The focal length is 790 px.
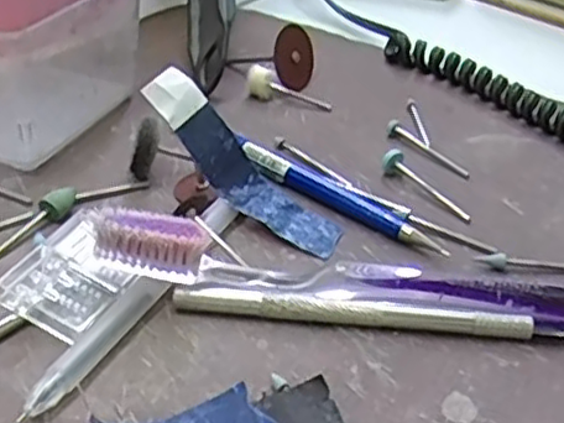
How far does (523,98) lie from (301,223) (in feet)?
0.466

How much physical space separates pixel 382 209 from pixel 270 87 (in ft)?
0.335

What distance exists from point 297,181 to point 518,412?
129mm

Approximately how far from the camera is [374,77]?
410mm

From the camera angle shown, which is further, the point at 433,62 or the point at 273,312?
the point at 433,62

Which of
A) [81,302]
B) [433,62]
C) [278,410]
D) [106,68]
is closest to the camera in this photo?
[278,410]

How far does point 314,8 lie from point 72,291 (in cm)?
29.1

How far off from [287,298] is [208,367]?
0.111 feet

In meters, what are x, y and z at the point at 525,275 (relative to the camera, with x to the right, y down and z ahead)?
(0.087, 0.023, 0.282)

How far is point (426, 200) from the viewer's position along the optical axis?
1.040ft

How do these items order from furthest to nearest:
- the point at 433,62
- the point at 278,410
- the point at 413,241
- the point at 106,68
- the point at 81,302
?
the point at 433,62 > the point at 106,68 > the point at 413,241 > the point at 81,302 > the point at 278,410

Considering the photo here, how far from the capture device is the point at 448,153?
0.346 meters

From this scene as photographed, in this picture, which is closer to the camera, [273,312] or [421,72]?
[273,312]

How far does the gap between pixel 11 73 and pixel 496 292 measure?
189mm

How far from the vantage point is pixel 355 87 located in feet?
1.301

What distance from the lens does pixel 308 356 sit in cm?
24.5

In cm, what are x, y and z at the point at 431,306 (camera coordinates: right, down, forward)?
(4.9, 3.1, 25.8)

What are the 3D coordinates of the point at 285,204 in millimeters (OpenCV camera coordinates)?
(1, -3, 302)

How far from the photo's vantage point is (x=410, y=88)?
0.400 metres

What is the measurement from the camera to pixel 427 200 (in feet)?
1.040

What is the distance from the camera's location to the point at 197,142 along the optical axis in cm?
29.1

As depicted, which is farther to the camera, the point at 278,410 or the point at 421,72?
the point at 421,72

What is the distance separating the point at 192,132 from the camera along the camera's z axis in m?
0.290
